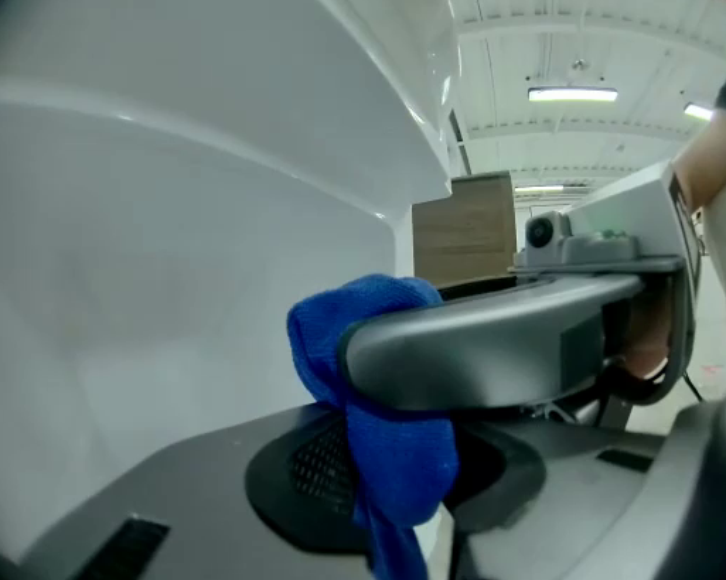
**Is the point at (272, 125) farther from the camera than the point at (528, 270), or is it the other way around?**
Of the two, the point at (272, 125) and the point at (528, 270), the farther is the point at (528, 270).

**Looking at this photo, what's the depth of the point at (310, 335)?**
Measured from the camera, the point at (310, 335) is 0.085 meters away.

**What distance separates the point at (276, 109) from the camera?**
In this image, the depth of the point at (276, 109) is roughly 0.062 meters.

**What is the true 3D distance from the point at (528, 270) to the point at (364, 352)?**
The Euclidean distance from the point at (528, 270) to the point at (364, 352) measures 0.110 meters.

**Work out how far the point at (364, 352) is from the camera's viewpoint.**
In camera coordinates, the point at (364, 352) has a depth of 0.056 meters.

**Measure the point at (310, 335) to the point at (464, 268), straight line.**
The direct distance between the point at (310, 335) and the point at (464, 268) works out to 0.781 meters.

